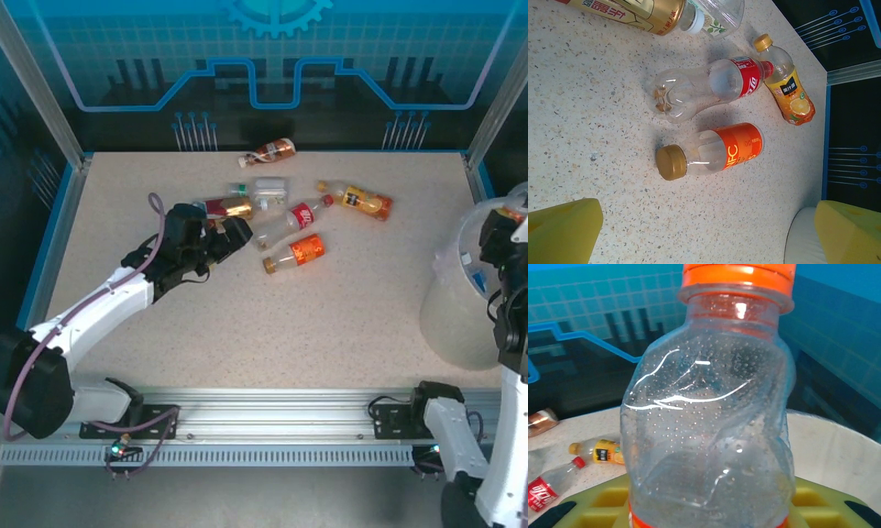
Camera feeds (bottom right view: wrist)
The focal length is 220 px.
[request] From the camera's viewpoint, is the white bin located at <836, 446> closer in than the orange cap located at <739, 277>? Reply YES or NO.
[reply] NO
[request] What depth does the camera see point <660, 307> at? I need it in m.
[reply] roughly 0.583 metres
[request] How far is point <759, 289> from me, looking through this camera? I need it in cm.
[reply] roughly 7.4 centimetres
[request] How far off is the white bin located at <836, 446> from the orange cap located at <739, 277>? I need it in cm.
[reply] roughly 25.7 centimetres
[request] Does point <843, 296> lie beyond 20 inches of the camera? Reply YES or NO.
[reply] NO
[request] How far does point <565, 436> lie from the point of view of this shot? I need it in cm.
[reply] roughly 62.9 centimetres
